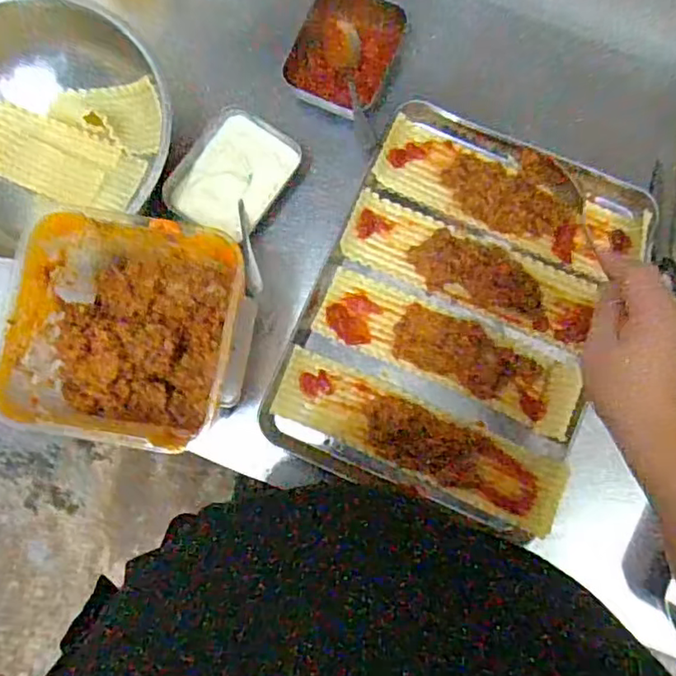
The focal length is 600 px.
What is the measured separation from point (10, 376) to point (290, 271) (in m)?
0.285

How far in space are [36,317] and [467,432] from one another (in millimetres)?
422

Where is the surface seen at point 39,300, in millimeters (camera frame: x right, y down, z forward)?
(-248, -31, 503)

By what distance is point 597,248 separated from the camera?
0.643 m

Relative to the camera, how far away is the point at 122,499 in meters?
1.352

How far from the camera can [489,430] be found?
63.3 cm

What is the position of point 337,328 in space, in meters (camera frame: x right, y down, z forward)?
(0.000, -0.010, 0.642)

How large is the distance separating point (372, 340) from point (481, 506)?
204 millimetres

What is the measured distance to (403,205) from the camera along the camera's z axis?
2.153ft

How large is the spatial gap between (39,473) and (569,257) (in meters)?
1.236

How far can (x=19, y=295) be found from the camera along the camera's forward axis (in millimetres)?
480

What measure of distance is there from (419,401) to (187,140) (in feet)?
1.191

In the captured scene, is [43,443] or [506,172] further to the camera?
[43,443]

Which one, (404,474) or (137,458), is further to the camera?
(137,458)

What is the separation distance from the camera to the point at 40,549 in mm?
1343

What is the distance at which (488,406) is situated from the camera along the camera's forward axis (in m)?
0.636

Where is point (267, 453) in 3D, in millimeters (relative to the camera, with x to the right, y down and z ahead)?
(-72, 118, 618)

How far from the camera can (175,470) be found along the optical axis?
139.1cm

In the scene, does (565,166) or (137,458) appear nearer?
(565,166)

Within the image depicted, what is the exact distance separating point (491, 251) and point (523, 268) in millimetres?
38

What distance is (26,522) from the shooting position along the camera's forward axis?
53.39 inches
